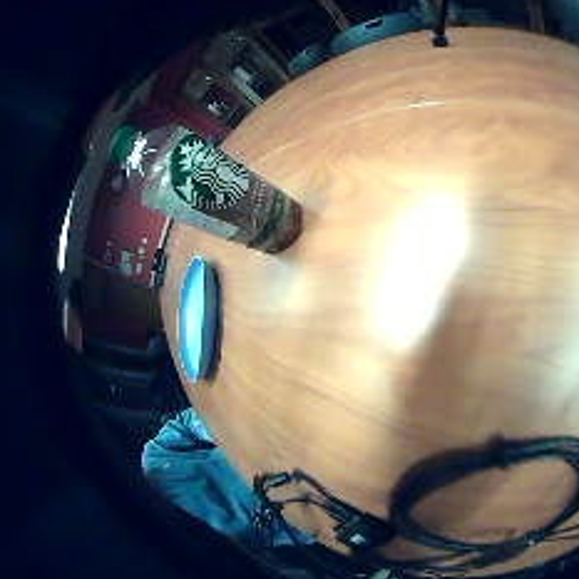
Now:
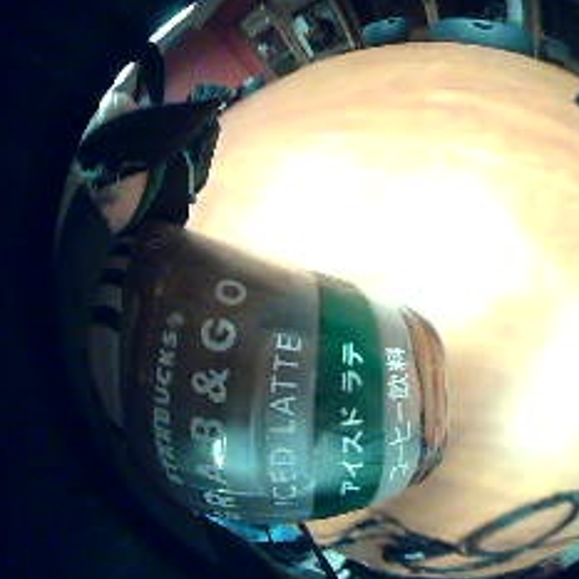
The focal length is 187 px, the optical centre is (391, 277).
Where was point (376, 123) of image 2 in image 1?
[260, 159]
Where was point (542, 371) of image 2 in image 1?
[342, 256]
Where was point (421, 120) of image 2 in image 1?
[279, 144]
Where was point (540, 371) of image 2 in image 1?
[339, 257]
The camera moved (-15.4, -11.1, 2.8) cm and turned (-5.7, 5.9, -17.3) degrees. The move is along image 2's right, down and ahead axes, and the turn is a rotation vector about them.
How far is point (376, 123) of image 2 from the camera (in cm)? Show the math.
In image 1: (260, 159)
Lens distortion: too large to triangulate
Depth by eye ≈ 16.8 cm
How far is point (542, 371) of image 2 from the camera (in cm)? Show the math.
In image 1: (342, 256)
Lens distortion: too large to triangulate
Depth by eye ≈ 10.4 cm
